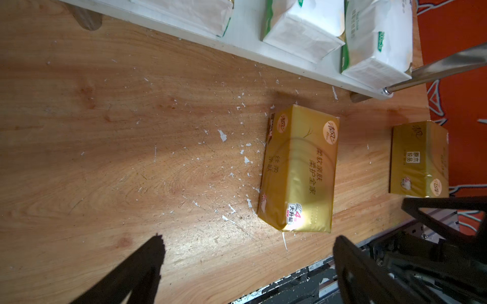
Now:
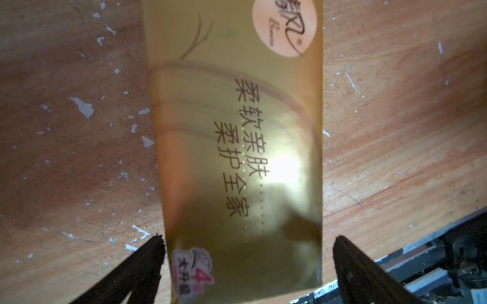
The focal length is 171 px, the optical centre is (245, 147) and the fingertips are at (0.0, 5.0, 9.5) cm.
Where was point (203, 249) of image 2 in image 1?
[300, 204]
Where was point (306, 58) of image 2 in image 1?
[334, 145]
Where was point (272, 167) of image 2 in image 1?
[323, 178]
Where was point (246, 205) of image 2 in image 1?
[314, 190]
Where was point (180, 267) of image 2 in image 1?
[290, 210]
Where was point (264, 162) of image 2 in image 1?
[321, 176]
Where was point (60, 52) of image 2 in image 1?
[220, 108]
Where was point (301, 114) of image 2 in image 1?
[332, 162]
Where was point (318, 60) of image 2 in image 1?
[336, 146]
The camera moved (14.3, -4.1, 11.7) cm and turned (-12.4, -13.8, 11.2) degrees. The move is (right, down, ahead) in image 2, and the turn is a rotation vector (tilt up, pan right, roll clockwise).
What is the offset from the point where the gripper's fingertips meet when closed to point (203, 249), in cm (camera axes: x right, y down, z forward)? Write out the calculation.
In image 1: (300, 204)
Lens distortion: small
Without the rotation = (300, 204) rotated by (12.4, 13.8, -11.2) degrees = (354, 153)
Parallax in x = 354 - 203 = 151 px
Pixels from centre = 354 - 245 = 109 px
Depth = (focal length · move right - pixels from centre · move ahead) / parallax = (171 · 14.3 - 109 · 11.7) / 151 = (2445.3 - 1275.3) / 151 = 1170 / 151 = 7.7 cm
Right of the camera ≈ -1.9 cm
Down from the camera ≈ 4.4 cm
From the fingertips = (right, down, depth) - fingertips = (-1.9, 4.4, 7.7) - (0.0, 5.0, 9.5) = (-1.9, -0.6, -1.8) cm
Between the fingers? maybe
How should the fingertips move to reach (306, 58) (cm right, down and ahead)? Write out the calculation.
In image 1: (334, 145)
Lens distortion: small
Without the rotation = (334, 145) rotated by (12.4, 13.8, -11.2) degrees = (394, 77)
Parallax in x = 394 - 306 = 88 px
Pixels from centre = 394 - 245 = 149 px
Depth = (focal length · move right - pixels from centre · move ahead) / parallax = (171 · 14.3 - 149 · 11.7) / 88 = (2445.3 - 1743.3) / 88 = 702 / 88 = 8.0 cm
Right of the camera ≈ 2.9 cm
Down from the camera ≈ -3.9 cm
From the fingertips = (right, down, depth) - fingertips = (2.9, -3.9, 8.0) - (0.0, 5.0, 9.5) = (2.9, -8.9, -1.5) cm
Between the fingers? no
